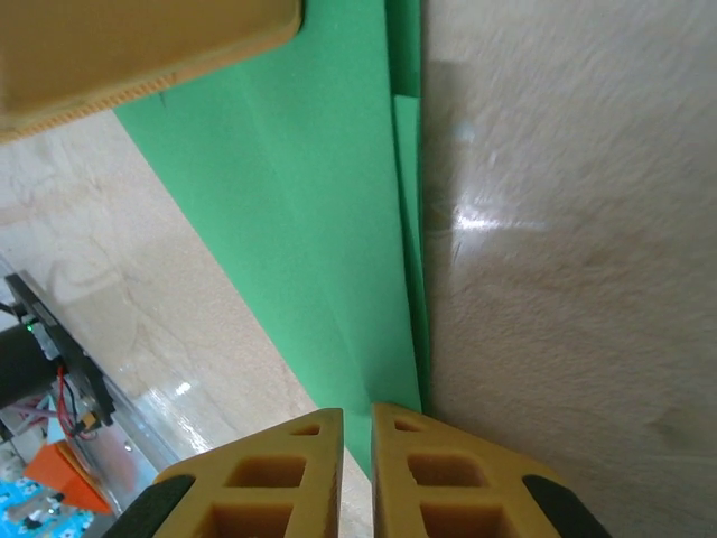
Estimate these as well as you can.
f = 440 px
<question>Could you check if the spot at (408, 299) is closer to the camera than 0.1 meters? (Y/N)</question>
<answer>Y</answer>
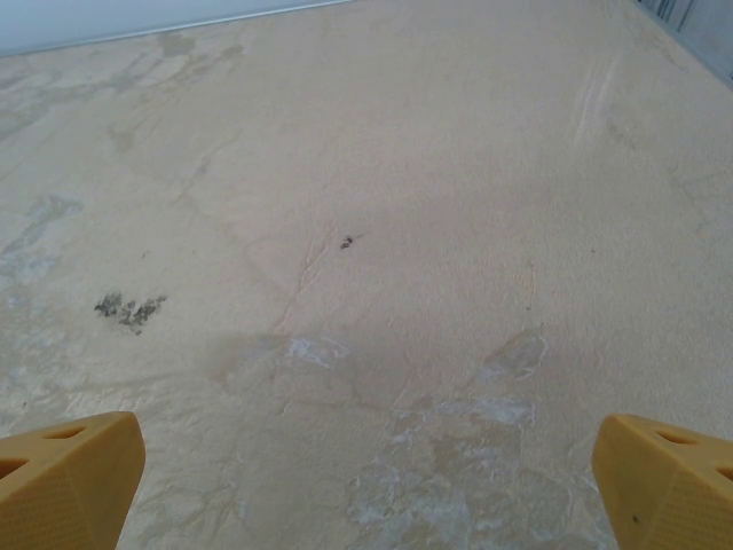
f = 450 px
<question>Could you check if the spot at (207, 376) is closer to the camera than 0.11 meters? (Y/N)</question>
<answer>N</answer>
